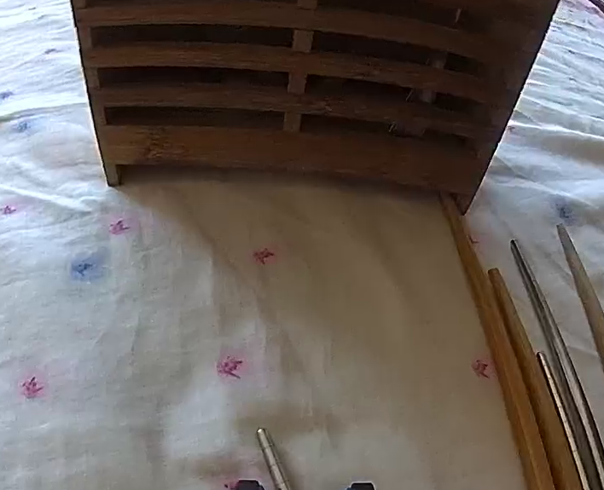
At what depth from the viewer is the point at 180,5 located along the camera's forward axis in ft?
0.471

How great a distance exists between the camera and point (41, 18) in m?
0.305

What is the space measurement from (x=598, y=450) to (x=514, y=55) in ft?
0.415

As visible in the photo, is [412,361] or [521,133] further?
[521,133]

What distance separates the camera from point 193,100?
0.168 metres

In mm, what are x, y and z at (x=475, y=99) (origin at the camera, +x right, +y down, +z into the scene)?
(57, -51, 168)

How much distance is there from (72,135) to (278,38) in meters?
0.106

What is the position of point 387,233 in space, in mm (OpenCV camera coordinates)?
(30, -5, 187)

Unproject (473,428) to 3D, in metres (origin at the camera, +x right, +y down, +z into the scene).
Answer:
(0.049, 0.050, 0.137)

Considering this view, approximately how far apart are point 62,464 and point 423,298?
119 mm

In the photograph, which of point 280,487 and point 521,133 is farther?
point 521,133

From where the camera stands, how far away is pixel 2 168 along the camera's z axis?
0.193 metres

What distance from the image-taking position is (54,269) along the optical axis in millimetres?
159

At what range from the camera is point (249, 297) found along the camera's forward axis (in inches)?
6.26

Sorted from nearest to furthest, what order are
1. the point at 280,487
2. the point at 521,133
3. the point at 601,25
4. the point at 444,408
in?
1. the point at 280,487
2. the point at 444,408
3. the point at 521,133
4. the point at 601,25

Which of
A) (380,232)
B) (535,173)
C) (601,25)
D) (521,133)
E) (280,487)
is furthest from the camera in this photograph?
(601,25)

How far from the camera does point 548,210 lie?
213 millimetres

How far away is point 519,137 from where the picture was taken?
25.1 cm

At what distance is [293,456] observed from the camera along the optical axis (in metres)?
0.126

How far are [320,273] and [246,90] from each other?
0.064 metres

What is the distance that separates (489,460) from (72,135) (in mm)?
201

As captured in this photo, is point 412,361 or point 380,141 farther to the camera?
point 380,141
